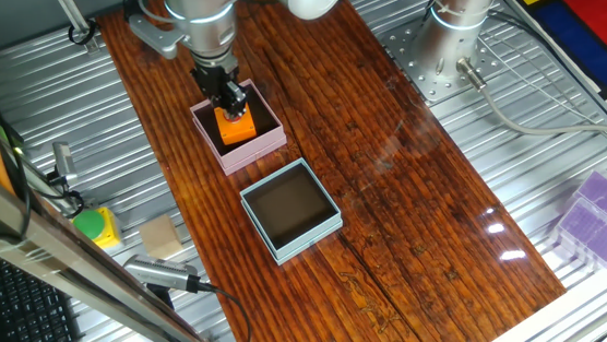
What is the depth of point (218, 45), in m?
0.781
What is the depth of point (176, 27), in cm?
75.9
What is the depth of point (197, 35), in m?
0.749
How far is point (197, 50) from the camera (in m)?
0.782
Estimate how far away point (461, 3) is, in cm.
102.2
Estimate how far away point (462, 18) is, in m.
1.054
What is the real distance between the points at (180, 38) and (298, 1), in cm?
22.0
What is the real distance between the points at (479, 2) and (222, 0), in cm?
55.6
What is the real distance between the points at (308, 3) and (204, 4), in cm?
14.6
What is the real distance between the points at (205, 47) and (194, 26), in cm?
4.4
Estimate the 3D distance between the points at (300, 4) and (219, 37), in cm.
16.1
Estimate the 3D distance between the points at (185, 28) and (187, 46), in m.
0.043
